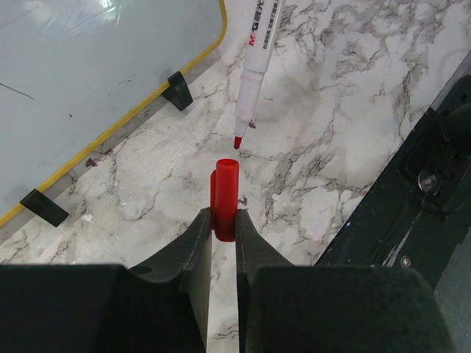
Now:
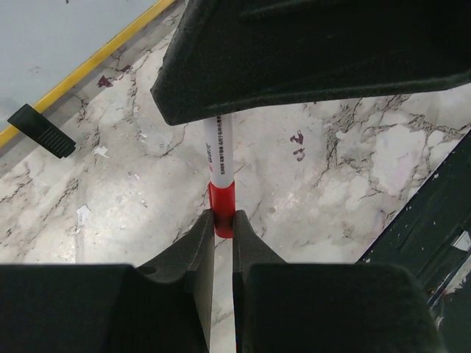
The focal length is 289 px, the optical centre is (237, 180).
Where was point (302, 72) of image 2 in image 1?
moved
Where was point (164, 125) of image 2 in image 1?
[138, 195]
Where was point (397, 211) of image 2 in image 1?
[320, 253]
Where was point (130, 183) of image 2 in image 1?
[111, 242]
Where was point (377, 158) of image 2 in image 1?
[303, 213]
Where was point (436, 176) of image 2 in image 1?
[348, 224]
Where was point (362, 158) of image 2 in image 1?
[292, 213]
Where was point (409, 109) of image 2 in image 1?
[325, 175]
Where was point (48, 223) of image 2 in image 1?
hidden
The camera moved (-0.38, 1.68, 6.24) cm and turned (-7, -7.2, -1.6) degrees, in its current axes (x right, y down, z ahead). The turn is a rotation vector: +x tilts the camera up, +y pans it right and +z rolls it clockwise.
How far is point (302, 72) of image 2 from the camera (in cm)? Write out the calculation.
In image 1: it moved, so can't triangulate
Depth by eye: about 7.5 cm
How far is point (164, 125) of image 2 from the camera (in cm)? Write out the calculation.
In image 1: (138, 195)
Lens distortion: small
With the camera's turn undone = (138, 195) rotated by (7, 7.2, 1.6) degrees = (177, 158)
Parallax in y = 158 - 125 = 33 px
Pixels from centre = 158 - 180 = -22 px
Depth = (focal length * move down - pixels from centre * move ahead) / parallax = (289 * 1.68 - (-22) * 6.24) / 33 = (485.52 - (-137.28)) / 33 = 622.8 / 33 = 18.9 cm
